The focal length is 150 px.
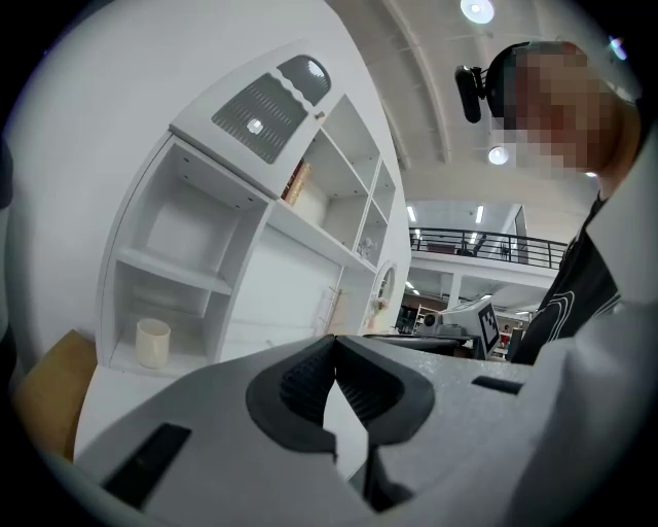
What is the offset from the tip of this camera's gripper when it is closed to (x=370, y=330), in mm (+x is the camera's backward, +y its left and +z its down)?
(-1186, -343, 567)

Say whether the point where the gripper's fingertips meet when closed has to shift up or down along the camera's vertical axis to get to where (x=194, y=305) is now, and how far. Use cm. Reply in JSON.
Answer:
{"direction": "down", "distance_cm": 10.3}

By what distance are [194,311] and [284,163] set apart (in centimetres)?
57.9

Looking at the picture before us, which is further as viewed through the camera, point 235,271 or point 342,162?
point 342,162

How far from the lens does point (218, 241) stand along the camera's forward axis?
47.2 cm

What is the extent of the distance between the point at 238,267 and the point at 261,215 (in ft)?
0.465

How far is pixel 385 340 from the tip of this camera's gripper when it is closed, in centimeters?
5.7

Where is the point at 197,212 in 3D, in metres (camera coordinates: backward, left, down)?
(-0.407, 0.442, -0.163)

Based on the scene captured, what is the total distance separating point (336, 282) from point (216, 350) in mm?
799

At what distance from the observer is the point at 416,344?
12.6cm

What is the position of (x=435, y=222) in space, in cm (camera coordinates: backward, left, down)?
(-461.5, -353.6, -132.2)

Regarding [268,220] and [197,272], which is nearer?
[197,272]

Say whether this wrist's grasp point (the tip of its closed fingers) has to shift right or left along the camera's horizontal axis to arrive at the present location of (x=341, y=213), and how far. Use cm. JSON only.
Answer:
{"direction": "right", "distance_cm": 4.6}

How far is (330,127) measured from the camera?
68.8 cm

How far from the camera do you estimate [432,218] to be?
4650mm

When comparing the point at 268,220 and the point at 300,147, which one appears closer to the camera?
the point at 300,147

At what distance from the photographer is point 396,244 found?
1865 millimetres

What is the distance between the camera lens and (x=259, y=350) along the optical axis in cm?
62.2

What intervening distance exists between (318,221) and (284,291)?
1.322ft

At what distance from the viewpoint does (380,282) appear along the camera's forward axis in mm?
1497

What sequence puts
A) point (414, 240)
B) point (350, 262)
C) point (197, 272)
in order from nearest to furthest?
point (197, 272), point (350, 262), point (414, 240)

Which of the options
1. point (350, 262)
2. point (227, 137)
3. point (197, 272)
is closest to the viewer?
point (227, 137)

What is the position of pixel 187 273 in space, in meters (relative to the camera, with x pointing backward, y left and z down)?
(-0.277, 0.326, 0.026)

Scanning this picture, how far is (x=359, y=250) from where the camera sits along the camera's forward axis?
0.733 m

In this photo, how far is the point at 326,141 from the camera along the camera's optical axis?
0.486 m

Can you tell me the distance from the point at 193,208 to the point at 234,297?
13.68 inches

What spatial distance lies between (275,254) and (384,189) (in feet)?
2.850
